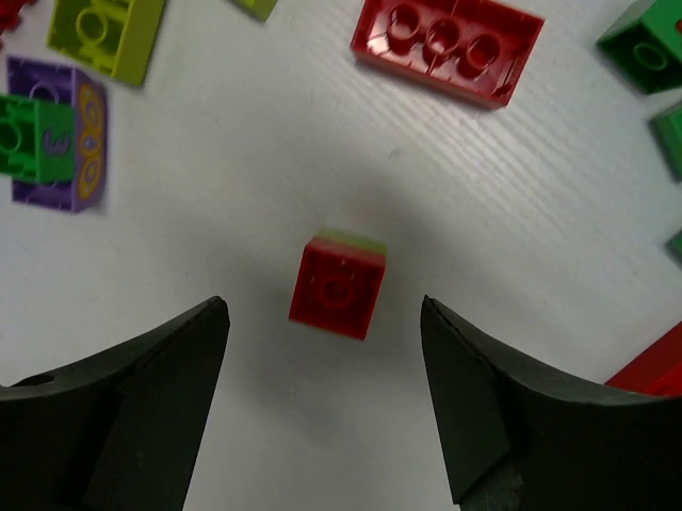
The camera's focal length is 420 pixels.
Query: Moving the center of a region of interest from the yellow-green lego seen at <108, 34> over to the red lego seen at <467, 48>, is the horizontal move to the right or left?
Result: Right
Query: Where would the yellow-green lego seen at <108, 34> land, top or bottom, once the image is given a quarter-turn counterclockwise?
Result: Bottom
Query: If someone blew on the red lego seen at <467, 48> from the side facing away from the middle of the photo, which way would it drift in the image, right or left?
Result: Left
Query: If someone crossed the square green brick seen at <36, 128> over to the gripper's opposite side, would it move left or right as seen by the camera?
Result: Right
